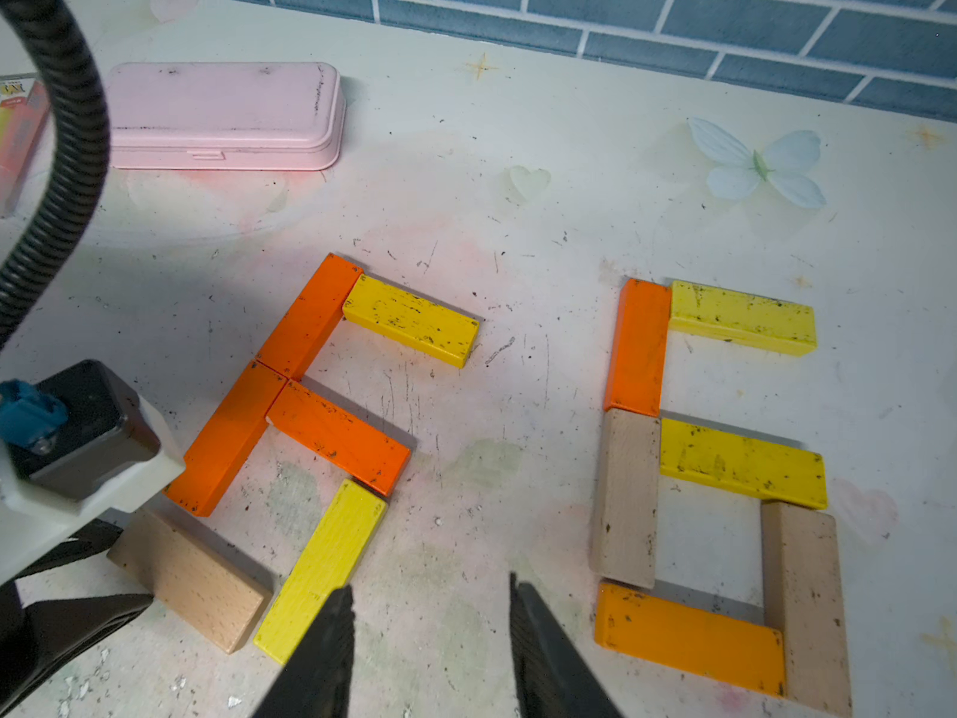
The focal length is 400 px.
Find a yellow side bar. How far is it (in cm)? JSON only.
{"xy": [322, 566], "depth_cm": 22.2}
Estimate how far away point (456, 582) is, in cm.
22.9
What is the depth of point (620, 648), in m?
0.204
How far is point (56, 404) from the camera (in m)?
0.119
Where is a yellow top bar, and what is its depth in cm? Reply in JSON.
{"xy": [411, 321], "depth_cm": 27.4}
